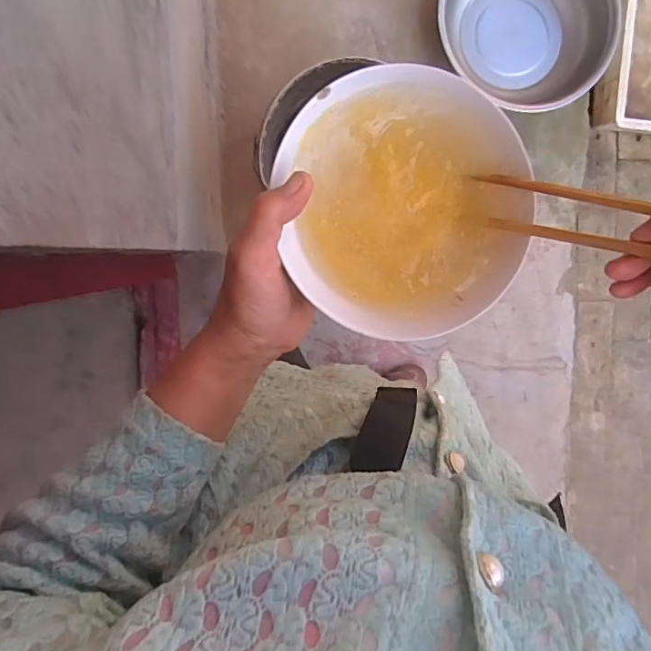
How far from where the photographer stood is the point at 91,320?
3.704 feet

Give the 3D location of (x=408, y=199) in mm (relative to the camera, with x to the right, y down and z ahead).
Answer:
(53, -79, 324)

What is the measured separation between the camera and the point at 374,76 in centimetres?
29.3

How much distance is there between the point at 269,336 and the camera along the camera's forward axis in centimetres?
32.0

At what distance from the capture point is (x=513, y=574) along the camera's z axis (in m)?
0.24

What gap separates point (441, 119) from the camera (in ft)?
1.00

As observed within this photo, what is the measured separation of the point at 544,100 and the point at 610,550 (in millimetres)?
1157

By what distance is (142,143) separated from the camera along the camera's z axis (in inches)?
25.39

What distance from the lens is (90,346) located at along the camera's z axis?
3.716ft

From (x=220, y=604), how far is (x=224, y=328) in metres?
0.14

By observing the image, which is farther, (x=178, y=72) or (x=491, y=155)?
(x=178, y=72)

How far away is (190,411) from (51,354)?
0.90 meters

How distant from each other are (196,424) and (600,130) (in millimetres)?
1322

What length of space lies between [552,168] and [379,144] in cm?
104.5

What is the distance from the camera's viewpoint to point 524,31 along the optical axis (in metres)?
1.13

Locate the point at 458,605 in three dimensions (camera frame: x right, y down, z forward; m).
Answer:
(0.053, 0.109, 0.214)

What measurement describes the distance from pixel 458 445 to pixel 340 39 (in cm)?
103.0

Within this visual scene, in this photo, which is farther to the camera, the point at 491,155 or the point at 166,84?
the point at 166,84

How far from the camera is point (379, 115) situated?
304 millimetres

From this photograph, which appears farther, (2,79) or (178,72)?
(178,72)

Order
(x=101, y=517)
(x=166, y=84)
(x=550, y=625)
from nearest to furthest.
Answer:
(x=550, y=625)
(x=101, y=517)
(x=166, y=84)

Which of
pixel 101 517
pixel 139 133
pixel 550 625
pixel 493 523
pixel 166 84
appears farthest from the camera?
pixel 166 84

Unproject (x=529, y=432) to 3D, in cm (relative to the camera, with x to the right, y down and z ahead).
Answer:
(49.9, 25.8, 127.3)
